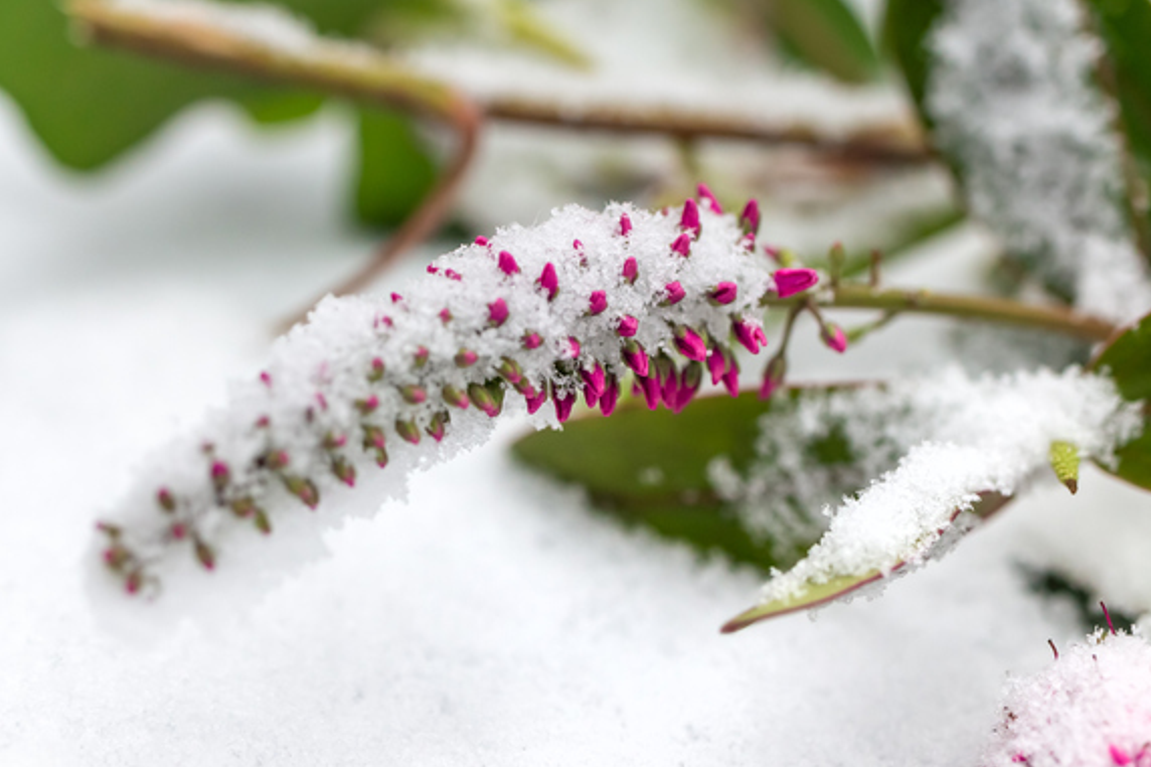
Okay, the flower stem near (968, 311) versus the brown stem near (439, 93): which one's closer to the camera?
The flower stem

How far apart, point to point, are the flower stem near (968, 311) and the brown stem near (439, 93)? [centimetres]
~7.1 centimetres

